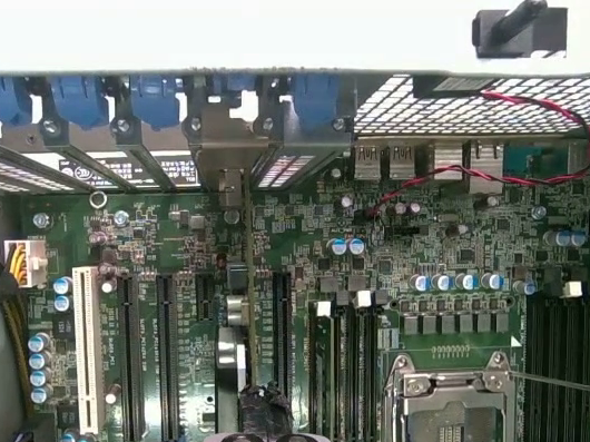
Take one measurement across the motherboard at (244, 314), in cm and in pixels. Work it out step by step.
True size: about 28.3 cm
Endpoints: (28, 308), (543, 323)
Size in pixels = sqrt((543 - 28)^2 + (323 - 308)^2) = 515 px
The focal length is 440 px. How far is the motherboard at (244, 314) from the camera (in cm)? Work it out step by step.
Distance from the camera = focal length * true size / size in pixels = 440 * 28.3 / 515 = 24.2 cm
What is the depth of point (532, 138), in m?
0.205
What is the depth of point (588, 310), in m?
0.243
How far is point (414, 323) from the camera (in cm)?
24.0
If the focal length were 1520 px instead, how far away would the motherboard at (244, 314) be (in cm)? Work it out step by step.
Distance from the camera = focal length * true size / size in pixels = 1520 * 28.3 / 515 = 83.5 cm
